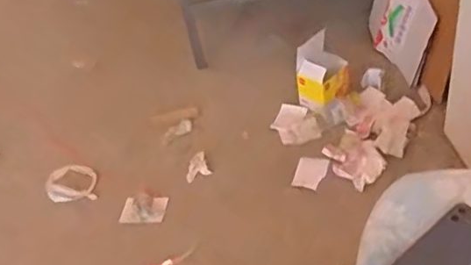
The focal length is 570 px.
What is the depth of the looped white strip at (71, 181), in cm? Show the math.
Endpoints: (45, 183), (97, 183)
True size: about 13.5 cm
Size in the image = 97 - 45 = 52 px
Depth = focal length * true size / size in the image = 570 * 13.5 / 52 = 148.0 cm
